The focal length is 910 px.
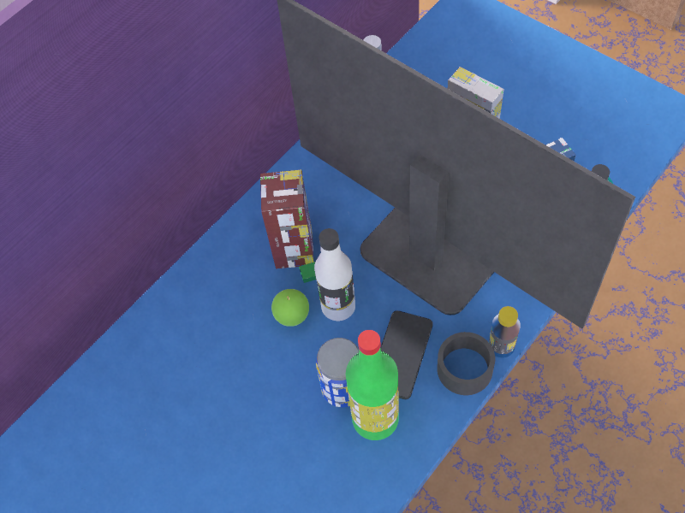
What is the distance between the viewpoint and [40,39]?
1255 mm

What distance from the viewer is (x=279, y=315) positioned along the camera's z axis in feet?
5.008

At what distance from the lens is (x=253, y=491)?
142.5 centimetres

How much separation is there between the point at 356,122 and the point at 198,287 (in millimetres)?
421

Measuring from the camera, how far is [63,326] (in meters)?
1.674

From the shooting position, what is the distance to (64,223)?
59.62 inches

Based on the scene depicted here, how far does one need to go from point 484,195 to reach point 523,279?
18.2 cm

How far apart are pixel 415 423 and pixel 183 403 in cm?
38.5

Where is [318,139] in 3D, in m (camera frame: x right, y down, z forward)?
(-0.043, -0.205, 1.591)

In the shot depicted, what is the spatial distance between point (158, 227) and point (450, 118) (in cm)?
71.5

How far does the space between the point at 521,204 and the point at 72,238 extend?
765 mm

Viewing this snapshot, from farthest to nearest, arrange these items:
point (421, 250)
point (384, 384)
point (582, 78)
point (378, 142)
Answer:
point (582, 78), point (421, 250), point (378, 142), point (384, 384)

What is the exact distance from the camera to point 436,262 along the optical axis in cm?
157.3

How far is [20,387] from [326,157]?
27.77 inches

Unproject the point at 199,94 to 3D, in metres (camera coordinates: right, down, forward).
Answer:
(-0.255, -0.291, 1.623)

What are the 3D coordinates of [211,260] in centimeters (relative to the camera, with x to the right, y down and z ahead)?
(-23.8, 0.7, 164.2)

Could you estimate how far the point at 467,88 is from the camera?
5.176ft

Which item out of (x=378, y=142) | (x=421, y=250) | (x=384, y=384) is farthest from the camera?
(x=421, y=250)

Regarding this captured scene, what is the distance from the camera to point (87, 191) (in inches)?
59.76

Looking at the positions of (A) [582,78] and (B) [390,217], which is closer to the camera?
(B) [390,217]

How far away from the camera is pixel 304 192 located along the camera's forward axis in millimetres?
1512

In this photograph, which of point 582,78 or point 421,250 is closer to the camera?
point 421,250

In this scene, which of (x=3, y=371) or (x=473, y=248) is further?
(x=3, y=371)
